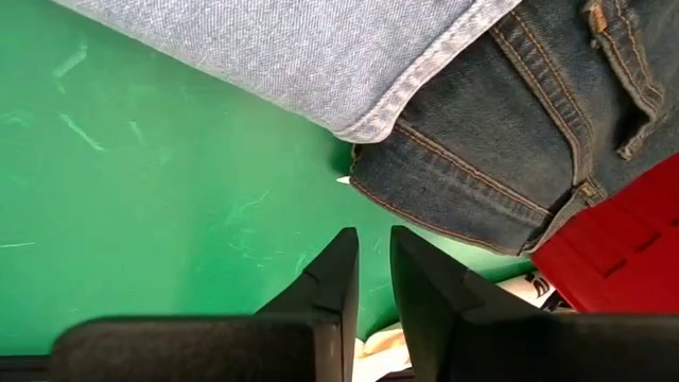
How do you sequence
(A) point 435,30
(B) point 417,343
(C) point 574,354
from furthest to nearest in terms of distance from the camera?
(A) point 435,30 → (B) point 417,343 → (C) point 574,354

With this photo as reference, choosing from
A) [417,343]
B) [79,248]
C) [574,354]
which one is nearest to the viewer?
[574,354]

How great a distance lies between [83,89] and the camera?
0.131 m

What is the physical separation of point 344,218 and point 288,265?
0.053m

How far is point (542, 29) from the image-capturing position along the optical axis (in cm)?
12.7

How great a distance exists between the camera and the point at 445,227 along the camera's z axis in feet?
0.633

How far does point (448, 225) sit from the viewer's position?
7.64 inches

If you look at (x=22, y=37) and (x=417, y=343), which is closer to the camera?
(x=417, y=343)

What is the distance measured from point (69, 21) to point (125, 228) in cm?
9.9

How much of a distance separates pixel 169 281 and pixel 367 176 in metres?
0.138

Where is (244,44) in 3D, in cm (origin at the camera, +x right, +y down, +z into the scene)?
(-3.1, -4.9, 11.5)

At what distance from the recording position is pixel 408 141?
0.163 m

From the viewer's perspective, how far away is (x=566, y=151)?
0.571 ft

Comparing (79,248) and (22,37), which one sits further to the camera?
(79,248)

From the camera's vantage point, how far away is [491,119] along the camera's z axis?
6.08 inches

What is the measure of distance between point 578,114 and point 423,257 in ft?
0.414

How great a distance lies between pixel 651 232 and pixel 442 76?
0.266 m

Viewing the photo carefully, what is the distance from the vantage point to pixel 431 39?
4.51 inches

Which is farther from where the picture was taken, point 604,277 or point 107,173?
point 604,277

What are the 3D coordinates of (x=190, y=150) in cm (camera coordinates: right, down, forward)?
(-6.9, -2.0, 16.1)

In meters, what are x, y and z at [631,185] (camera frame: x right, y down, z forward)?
(0.258, -0.006, 0.299)

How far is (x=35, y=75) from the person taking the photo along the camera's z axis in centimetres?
12.3

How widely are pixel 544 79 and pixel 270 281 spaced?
20.2 centimetres
